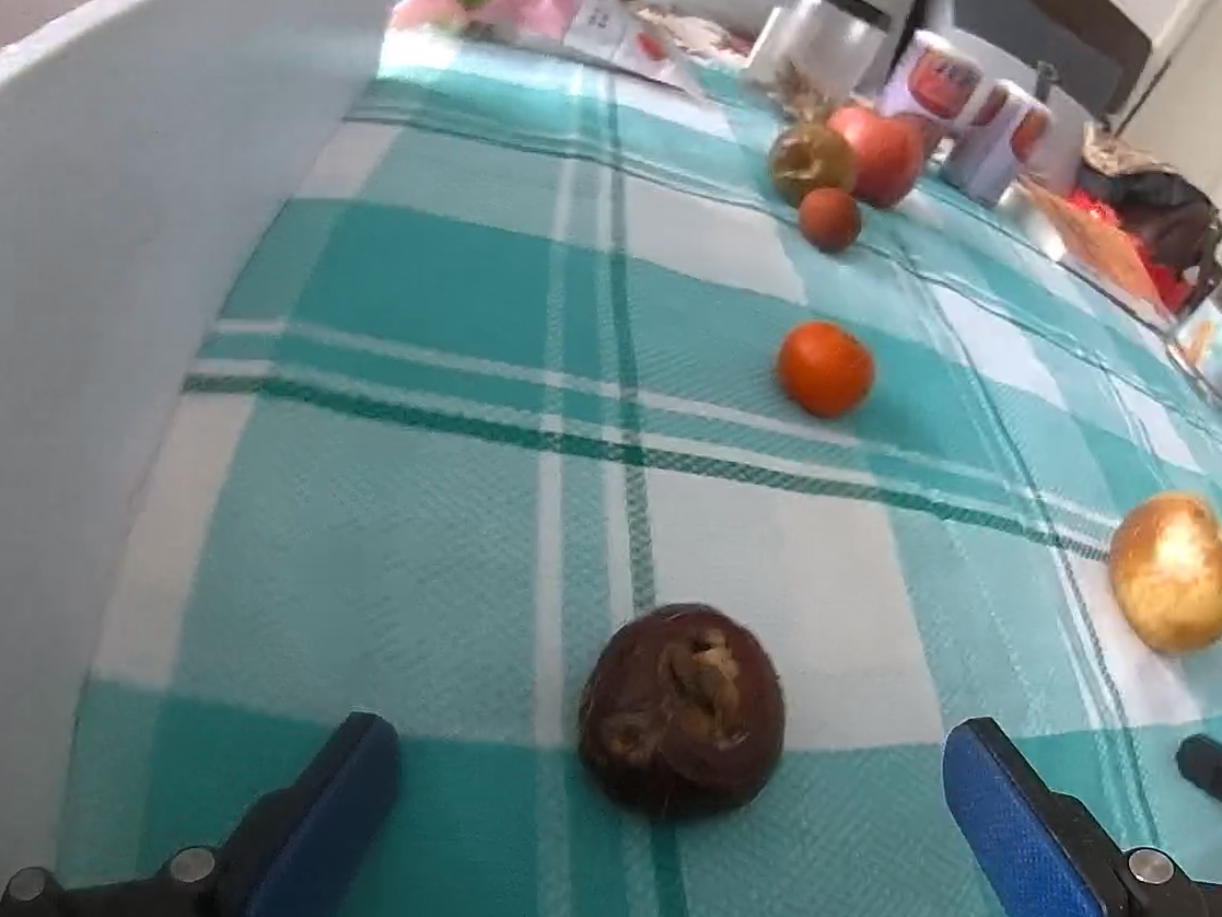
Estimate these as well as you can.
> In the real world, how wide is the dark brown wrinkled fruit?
40 millimetres
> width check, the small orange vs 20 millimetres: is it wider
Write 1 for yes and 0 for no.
1
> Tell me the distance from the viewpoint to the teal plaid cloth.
155 millimetres
